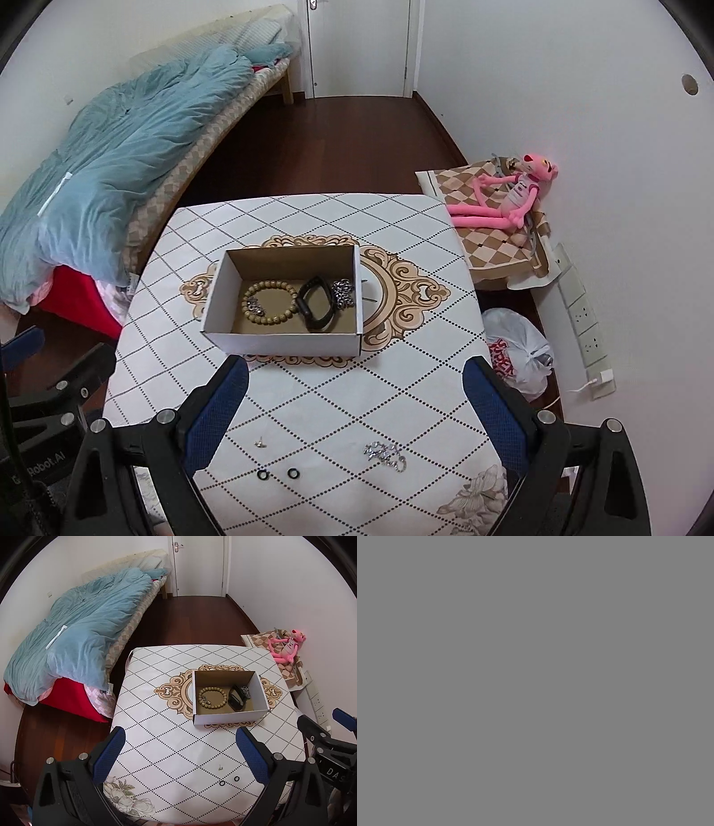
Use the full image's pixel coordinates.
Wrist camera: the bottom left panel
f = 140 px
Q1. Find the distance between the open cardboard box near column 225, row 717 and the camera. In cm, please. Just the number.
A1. 29.4

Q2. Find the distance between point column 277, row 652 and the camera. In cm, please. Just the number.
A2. 78.6

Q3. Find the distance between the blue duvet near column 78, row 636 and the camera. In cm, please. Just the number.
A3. 36.8

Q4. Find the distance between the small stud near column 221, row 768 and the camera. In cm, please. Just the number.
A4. 26.7

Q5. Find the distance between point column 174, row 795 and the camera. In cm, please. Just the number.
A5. 23.9

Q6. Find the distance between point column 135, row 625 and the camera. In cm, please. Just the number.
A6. 71.7

